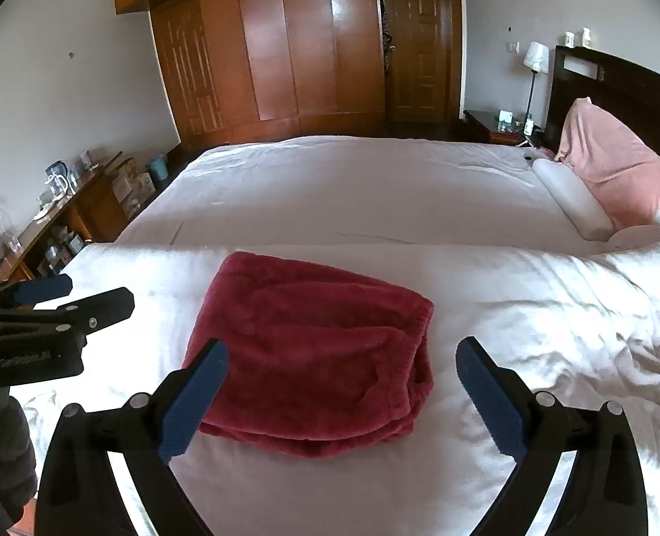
how far away is the spot at (337, 209) from the camera in this shot
857 millimeters.
how far away is the spot at (287, 470) from the camera in this shot
290 millimeters.
how far away is the spot at (133, 151) from the camera in this shot
2319 millimeters.
